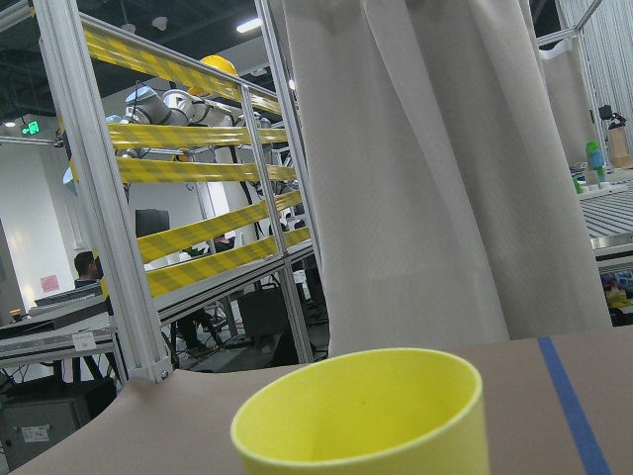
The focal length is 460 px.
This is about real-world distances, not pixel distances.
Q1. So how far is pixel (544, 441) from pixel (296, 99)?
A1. About 888 mm.

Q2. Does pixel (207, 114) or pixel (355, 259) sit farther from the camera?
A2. Pixel (207, 114).

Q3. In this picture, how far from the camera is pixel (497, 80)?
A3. About 842 mm.

